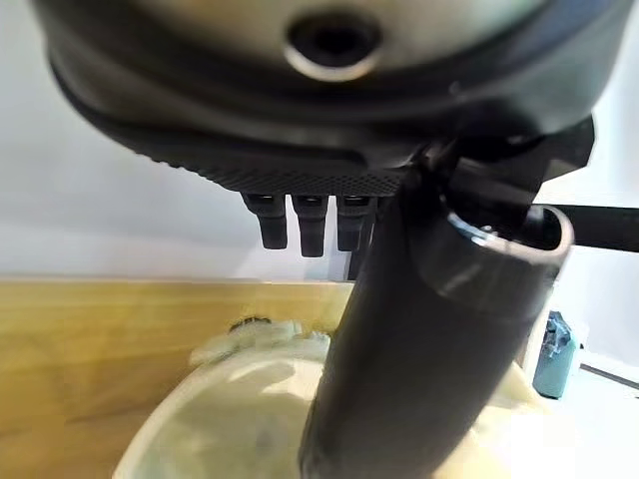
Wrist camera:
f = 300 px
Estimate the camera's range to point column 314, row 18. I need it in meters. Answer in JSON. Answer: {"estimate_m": 0.039}
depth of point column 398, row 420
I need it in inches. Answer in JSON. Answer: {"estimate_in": 2.8}
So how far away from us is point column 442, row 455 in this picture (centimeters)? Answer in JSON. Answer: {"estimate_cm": 8.0}
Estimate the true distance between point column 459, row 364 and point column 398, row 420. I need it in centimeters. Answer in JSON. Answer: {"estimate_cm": 2.2}
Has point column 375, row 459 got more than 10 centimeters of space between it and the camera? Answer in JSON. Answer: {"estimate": false}
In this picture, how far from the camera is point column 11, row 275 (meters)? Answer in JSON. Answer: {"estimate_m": 0.174}
